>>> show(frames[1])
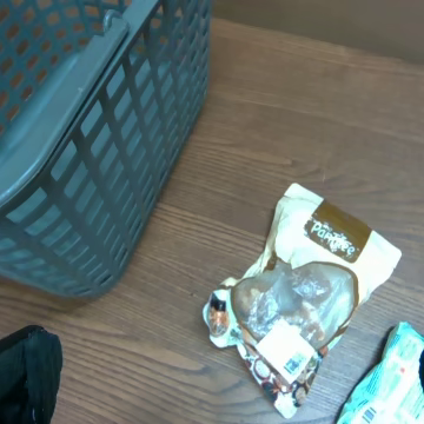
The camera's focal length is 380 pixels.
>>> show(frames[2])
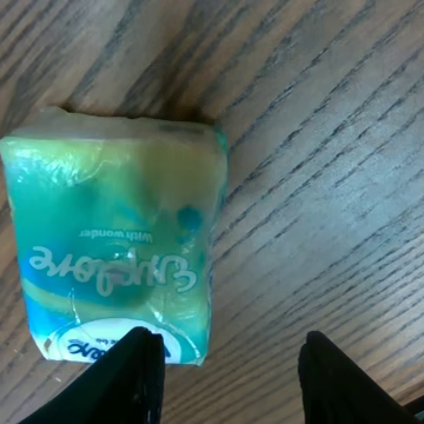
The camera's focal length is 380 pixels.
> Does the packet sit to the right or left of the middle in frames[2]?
left
